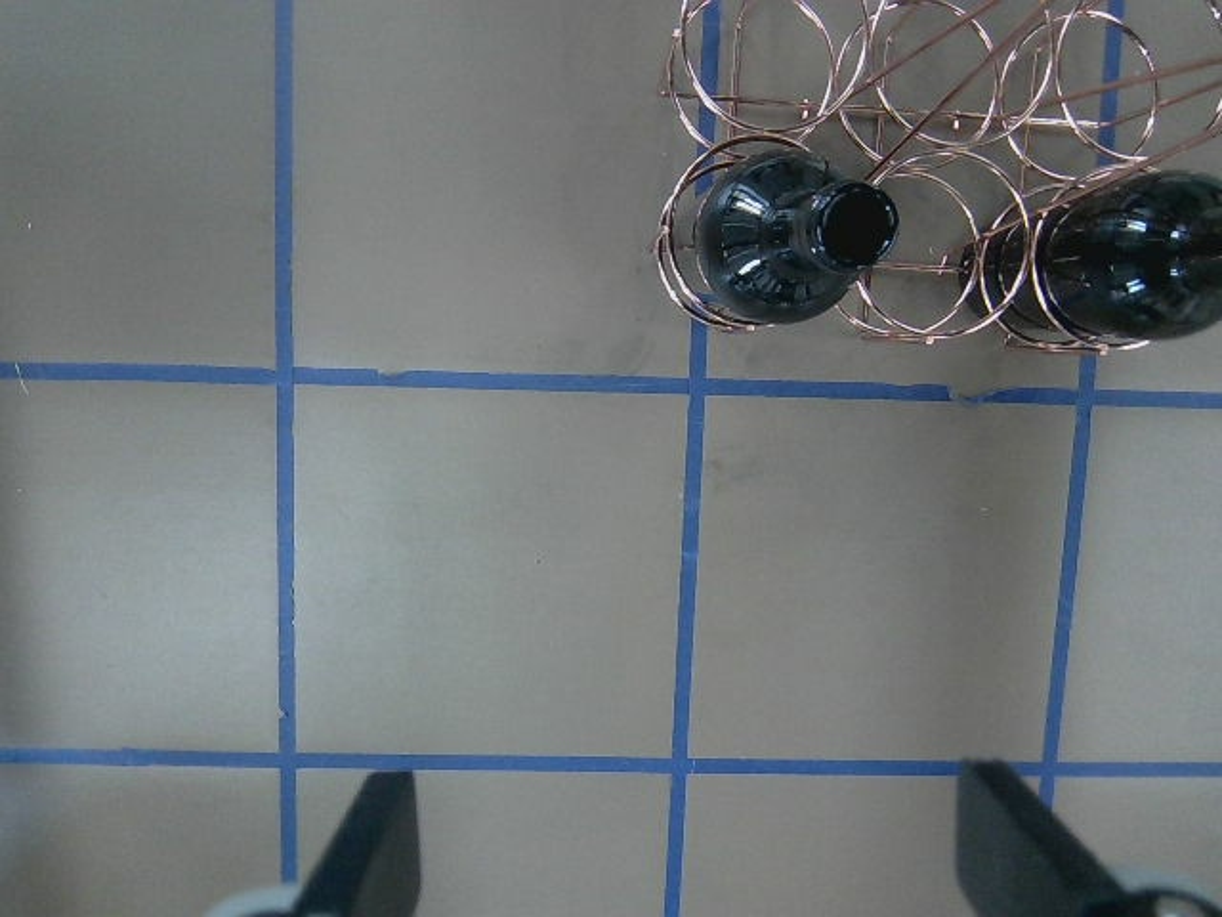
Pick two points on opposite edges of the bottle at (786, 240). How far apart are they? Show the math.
True size ≈ 6.8 cm
Endpoints: (745, 319), (827, 166)
Size in the image = √((827 − 745)² + (319 − 166)²) = 174 px
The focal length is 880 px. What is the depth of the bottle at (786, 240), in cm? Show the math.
Distance from the camera = focal length × true size / size in the image = 880 × 6.8 / 174 = 34.4 cm
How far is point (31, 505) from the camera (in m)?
0.526
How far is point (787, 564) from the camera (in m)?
0.542
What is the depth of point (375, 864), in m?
0.120
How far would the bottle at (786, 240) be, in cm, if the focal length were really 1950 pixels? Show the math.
Distance from the camera = focal length × true size / size in the image = 1950 × 6.8 / 174 = 76.2 cm
